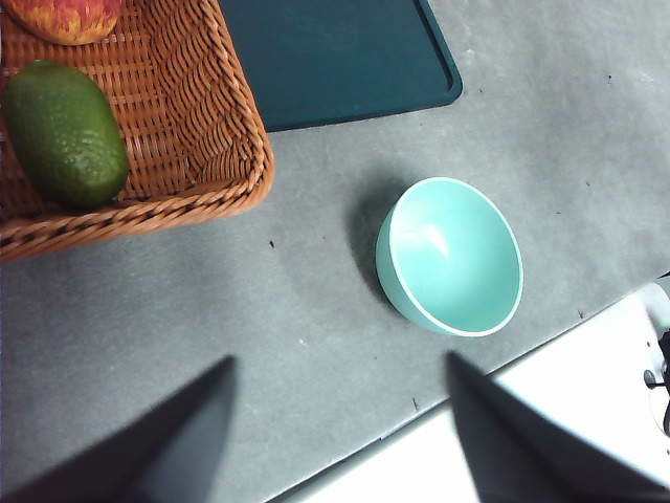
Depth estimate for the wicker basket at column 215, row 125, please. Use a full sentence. Measured from the camera, the wicker basket at column 215, row 125 is 30.2 cm away.
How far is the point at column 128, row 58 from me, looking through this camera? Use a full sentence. The point at column 128, row 58 has a depth from the camera of 32.1 cm.
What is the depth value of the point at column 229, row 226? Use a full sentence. The range from the camera to the point at column 229, row 226 is 32.8 cm.
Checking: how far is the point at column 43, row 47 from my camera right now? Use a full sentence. From where the picture was taken, the point at column 43, row 47 is about 29.6 cm away.
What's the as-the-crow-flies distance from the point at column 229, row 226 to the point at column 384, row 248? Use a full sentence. The point at column 229, row 226 and the point at column 384, row 248 are 10.8 cm apart.
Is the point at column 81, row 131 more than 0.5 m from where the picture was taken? no
